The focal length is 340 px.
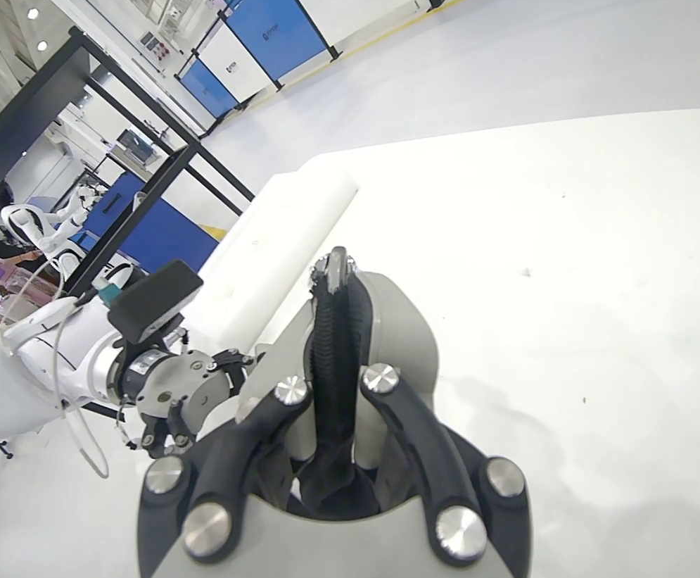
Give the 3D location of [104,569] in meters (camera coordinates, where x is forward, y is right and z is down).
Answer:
(1.330, -1.091, 1.243)

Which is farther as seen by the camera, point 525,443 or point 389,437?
point 525,443

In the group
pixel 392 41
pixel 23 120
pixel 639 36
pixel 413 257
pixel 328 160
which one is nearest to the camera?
pixel 413 257

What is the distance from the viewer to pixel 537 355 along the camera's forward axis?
229 mm

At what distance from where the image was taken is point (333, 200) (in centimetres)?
46.8

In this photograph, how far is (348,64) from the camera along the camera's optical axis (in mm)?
3305

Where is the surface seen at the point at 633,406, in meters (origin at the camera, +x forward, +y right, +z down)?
(0.182, 0.160, 0.066)

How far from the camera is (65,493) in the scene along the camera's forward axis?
74.02 inches

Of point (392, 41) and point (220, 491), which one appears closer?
point (220, 491)

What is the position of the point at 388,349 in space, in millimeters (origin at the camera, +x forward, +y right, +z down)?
(93, 9, 17)

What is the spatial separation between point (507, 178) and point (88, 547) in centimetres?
229.0

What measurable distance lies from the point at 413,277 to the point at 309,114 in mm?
3310

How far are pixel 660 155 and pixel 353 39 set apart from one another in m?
4.106

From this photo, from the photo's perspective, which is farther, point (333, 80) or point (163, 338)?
point (333, 80)

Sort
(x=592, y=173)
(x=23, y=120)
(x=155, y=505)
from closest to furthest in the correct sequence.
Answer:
(x=155, y=505)
(x=592, y=173)
(x=23, y=120)

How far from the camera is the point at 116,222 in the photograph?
1.046 metres

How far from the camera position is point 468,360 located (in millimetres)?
257

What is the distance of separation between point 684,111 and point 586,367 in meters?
0.237

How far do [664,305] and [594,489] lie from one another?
12.0 centimetres

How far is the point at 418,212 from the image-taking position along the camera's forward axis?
393 mm

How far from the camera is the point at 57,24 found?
4.152 m

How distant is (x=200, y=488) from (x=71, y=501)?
8.744ft

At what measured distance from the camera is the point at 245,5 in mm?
3429
